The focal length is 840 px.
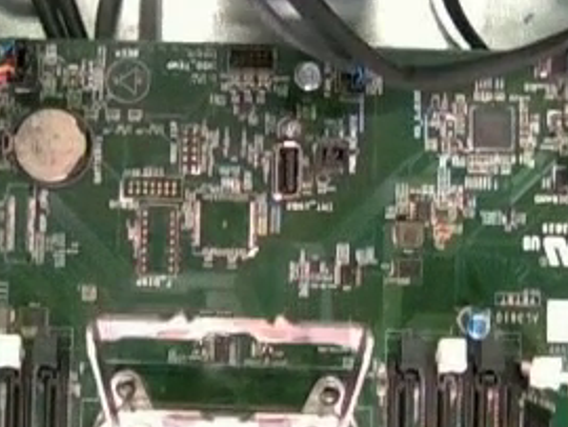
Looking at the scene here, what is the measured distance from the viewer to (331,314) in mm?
235

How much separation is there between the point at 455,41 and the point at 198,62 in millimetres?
77

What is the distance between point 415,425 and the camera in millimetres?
234

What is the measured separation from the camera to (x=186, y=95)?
23.1 cm

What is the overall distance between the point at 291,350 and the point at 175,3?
0.106 meters

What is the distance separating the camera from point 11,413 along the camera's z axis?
22.6cm

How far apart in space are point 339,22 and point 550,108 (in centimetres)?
8.0

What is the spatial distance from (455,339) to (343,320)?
31mm

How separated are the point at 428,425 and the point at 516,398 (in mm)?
24

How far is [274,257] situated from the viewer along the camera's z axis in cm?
23.4

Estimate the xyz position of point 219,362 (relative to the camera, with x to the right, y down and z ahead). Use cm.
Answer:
(-1.8, 4.1, 23.3)

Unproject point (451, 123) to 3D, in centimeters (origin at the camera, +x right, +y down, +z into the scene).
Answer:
(4.6, -2.6, 23.7)

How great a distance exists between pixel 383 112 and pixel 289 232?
0.043 metres

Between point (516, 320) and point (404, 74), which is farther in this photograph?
point (516, 320)

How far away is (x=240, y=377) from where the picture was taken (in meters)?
0.234

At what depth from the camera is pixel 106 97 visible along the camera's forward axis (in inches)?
9.05

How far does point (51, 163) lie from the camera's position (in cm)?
22.3

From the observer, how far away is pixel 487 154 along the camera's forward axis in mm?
238

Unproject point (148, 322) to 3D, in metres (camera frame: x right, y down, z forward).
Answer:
(-0.038, 0.030, 0.231)
